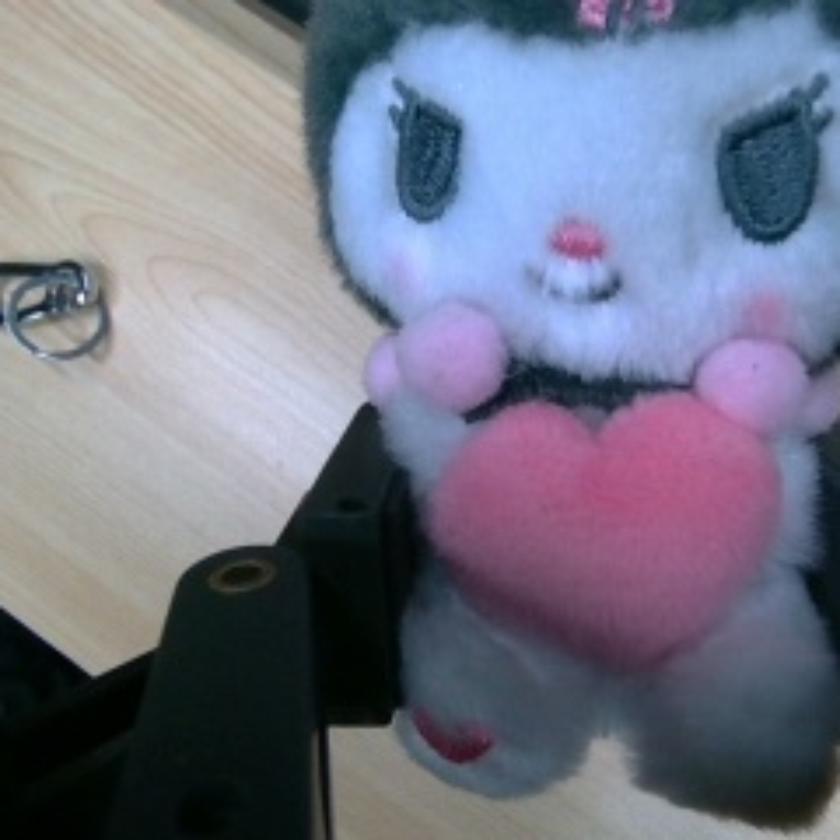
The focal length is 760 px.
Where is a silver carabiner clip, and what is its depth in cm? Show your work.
Pixel: (29, 292)
Opposite edges: (39, 265), (44, 360)
Size in pixels = √((44 - 39)² + (360 - 265)²) = 95 px
Real size ≈ 3.3 cm
Distance = focal length · real size / size in pixels = 760 · 3.3 / 95 = 26.4 cm
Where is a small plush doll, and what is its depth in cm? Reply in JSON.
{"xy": [659, 190], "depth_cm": 6.7}
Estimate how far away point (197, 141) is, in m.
0.259
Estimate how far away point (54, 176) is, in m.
0.268
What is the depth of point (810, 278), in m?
0.071
